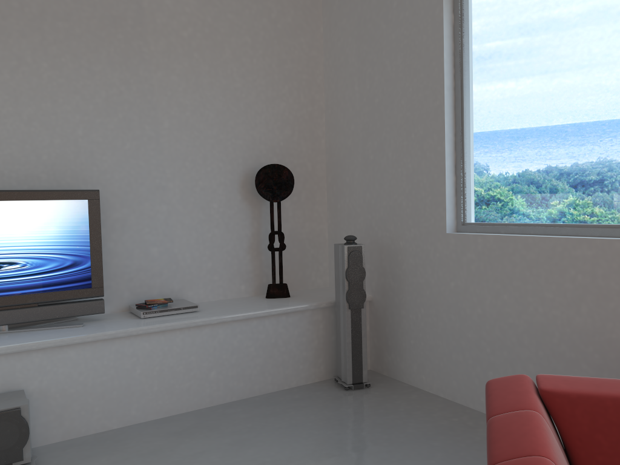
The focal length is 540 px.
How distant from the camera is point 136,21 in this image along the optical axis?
4087mm

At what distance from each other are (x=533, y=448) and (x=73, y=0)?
157 inches

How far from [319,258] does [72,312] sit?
221 cm

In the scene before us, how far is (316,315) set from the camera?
4316mm

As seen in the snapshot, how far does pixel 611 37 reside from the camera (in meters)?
2.91

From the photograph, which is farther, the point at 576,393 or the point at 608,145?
the point at 608,145

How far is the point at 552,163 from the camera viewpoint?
10.6ft

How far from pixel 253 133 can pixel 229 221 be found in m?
0.80

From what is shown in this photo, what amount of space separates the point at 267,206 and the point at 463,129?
1804 millimetres

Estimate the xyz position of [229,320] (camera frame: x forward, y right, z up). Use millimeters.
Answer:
(3855, -580, -632)

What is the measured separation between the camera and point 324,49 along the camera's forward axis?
4976mm

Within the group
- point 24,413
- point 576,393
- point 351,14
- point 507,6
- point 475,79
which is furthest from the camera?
point 351,14

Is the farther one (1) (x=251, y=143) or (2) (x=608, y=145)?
(1) (x=251, y=143)

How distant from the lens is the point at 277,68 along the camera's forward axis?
4.74 meters

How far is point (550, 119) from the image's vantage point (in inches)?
127

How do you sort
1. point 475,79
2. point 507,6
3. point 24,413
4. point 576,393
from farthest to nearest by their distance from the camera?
point 475,79 > point 507,6 > point 24,413 > point 576,393

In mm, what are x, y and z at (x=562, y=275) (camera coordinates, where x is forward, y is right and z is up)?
(3075, 1444, -248)

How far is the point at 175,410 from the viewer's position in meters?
3.71

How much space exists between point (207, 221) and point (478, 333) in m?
2.28

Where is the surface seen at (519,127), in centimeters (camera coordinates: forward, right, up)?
(341, 133, 67)

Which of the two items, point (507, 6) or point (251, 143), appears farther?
point (251, 143)

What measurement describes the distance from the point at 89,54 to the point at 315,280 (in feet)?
8.67

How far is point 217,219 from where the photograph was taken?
4480mm
